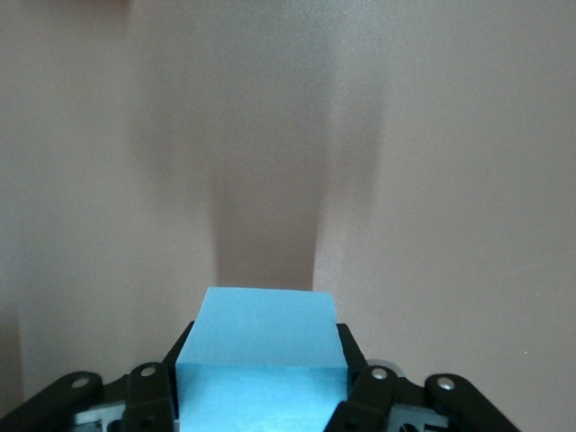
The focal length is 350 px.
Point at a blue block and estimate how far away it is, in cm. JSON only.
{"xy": [261, 364], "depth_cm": 11.5}
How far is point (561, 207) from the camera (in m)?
0.214
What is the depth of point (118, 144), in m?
0.209
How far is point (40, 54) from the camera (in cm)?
19.9
